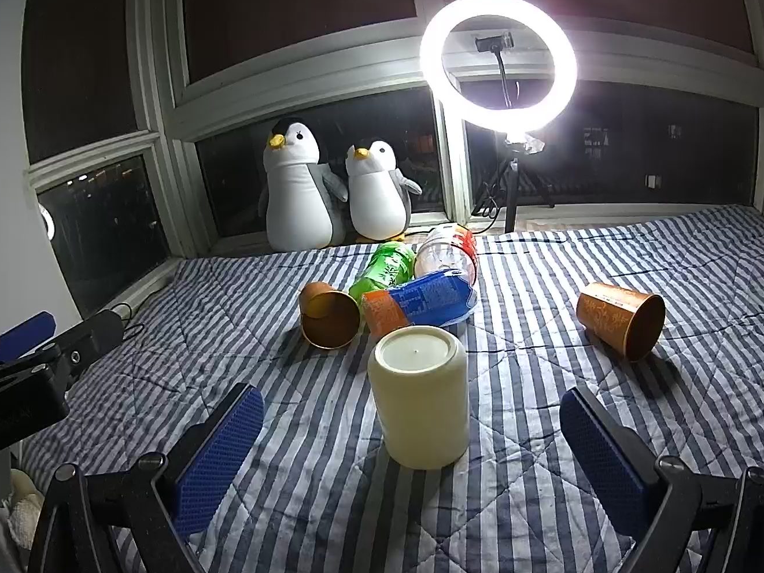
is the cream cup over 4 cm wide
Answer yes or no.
Yes.
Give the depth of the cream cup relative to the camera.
22.7 cm.
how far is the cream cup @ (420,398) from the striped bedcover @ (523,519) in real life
11.9 cm.
